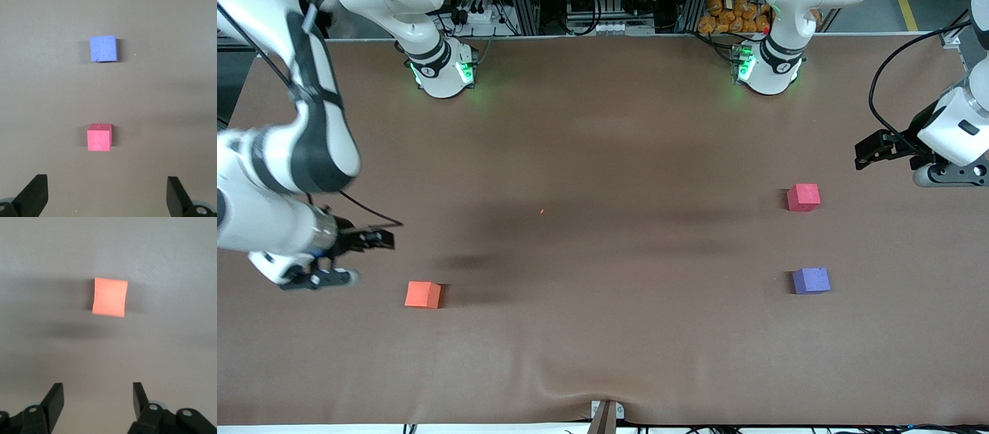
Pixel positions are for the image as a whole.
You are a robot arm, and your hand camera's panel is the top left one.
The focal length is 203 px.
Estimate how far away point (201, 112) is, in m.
0.57
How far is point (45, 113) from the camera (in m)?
0.59
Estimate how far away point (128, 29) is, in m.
0.53
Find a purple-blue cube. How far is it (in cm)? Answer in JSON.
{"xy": [104, 49], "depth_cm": 48.8}
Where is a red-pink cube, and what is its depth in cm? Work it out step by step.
Location: (100, 138)
Edges: (99, 123), (99, 151)
Apparent size = 151 - 123 = 28 px
True size ≈ 7.9 cm
Depth = focal length × true size / apparent size = 203 × 7.9 / 28 = 57.3 cm
